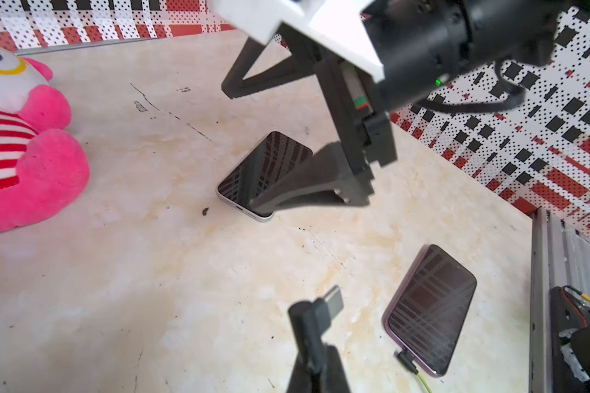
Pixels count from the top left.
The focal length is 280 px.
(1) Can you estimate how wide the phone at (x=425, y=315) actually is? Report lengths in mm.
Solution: Roughly 77mm
